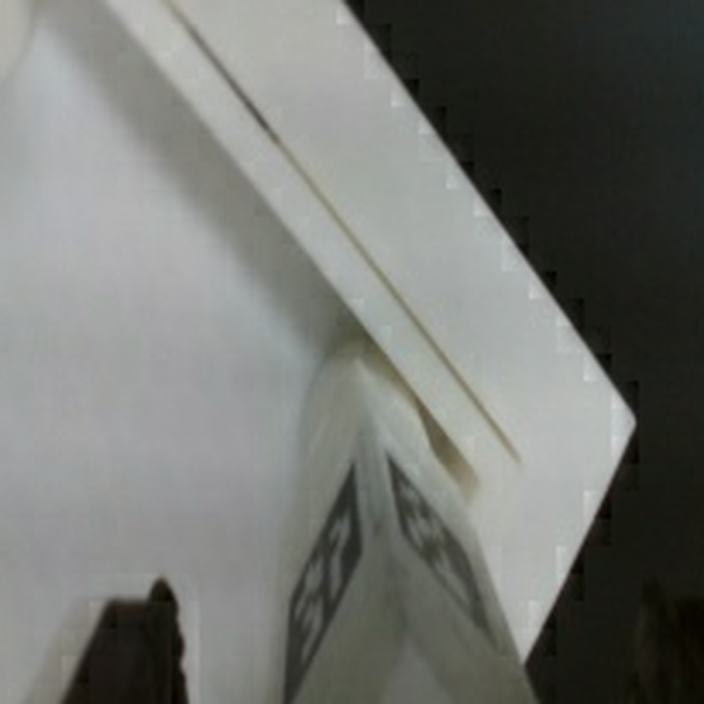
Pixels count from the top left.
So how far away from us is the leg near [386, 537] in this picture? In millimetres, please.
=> Approximately 71 millimetres
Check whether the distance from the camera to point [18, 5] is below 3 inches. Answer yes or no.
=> No
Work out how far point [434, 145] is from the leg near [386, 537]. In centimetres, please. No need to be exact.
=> Approximately 6 centimetres
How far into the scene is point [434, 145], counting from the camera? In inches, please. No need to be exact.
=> Approximately 5 inches
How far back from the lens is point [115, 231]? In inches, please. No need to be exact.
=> Approximately 5 inches
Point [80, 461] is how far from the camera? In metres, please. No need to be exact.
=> Approximately 0.15 metres
